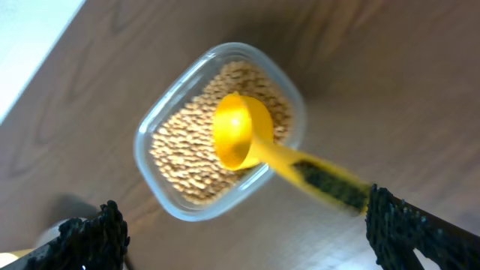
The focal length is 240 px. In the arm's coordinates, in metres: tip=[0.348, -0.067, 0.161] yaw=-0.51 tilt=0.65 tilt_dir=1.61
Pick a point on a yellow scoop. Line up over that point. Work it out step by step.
Yellow scoop: at (237, 157)
Where the gripper would land: (299, 185)
Gap right in the picture ≈ -0.047 m
Gap up in the picture ≈ 0.028 m
Picture right, in the arm's axes = (cos(yaw), sin(yaw)) = (cos(-0.51), sin(-0.51)) = (0.873, -0.488)
Picture up, in the arm's axes = (-sin(yaw), cos(yaw)) = (0.488, 0.873)
Move = gap right × picture right + gap up × picture up = -0.047 × (0.873, -0.488) + 0.028 × (0.488, 0.873) = (-0.027, 0.047) m
Target = tip + move = (0.348, -0.067) + (-0.027, 0.047) = (0.321, -0.020) m
Distance to move = √((-0.027)² + 0.047²) = 0.054 m
Already lined up (within 0.02 m)? 0.054 ≥ 0.02, so no
